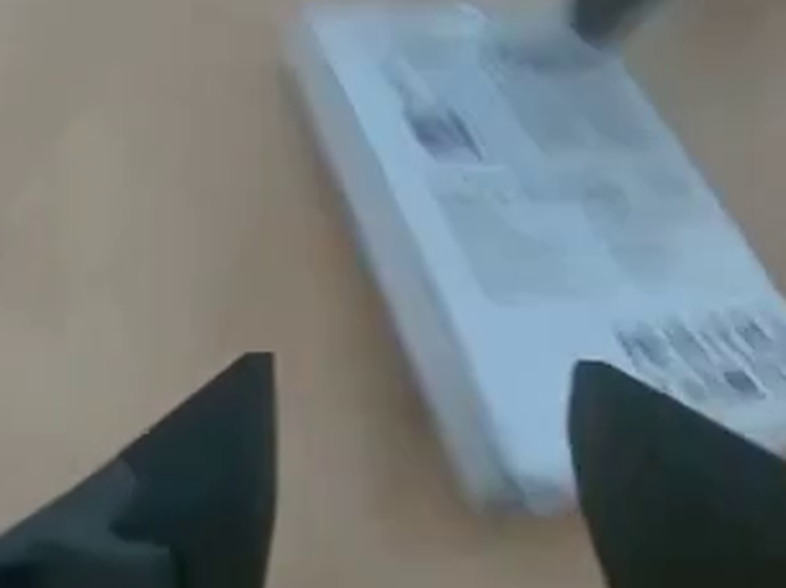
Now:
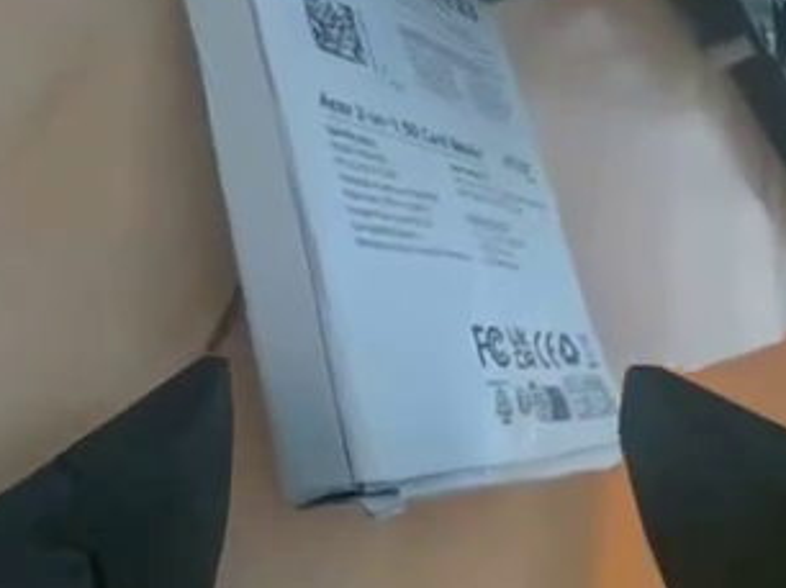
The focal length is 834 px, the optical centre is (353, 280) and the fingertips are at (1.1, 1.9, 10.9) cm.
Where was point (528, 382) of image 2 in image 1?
[697, 373]
